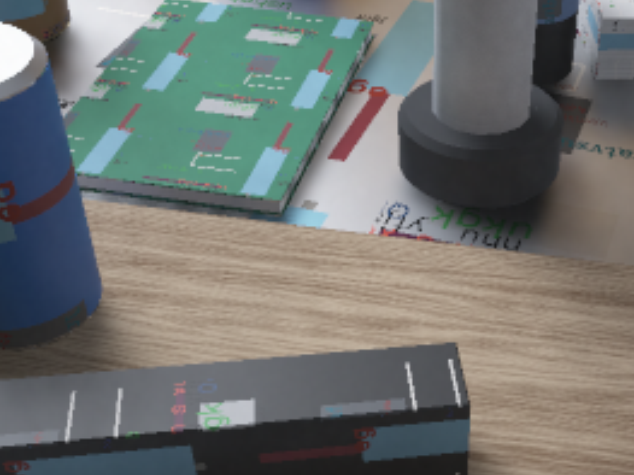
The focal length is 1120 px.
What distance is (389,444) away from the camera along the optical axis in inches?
16.03

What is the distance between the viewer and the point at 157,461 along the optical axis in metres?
0.405

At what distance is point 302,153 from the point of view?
0.597 m

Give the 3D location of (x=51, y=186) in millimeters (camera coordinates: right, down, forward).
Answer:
(-101, -19, 465)

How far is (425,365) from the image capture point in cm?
41.5

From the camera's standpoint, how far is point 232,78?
662 mm

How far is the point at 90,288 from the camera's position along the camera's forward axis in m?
0.505

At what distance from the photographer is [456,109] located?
55.5 cm

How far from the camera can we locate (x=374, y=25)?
2.401ft

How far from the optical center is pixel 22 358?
49.6cm
